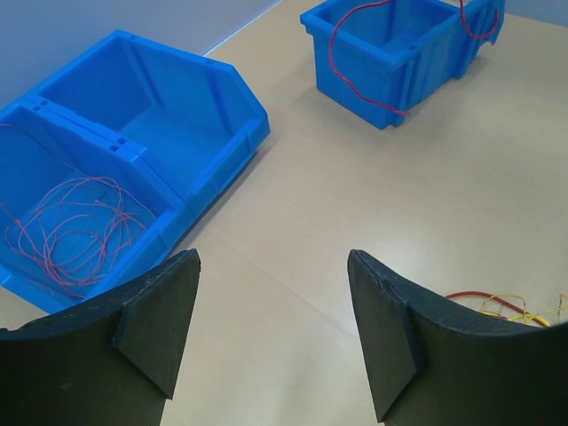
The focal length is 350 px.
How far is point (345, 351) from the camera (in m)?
0.320
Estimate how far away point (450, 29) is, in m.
0.398
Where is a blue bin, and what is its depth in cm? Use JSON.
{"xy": [72, 151], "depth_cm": 41.4}
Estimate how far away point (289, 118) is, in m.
0.495
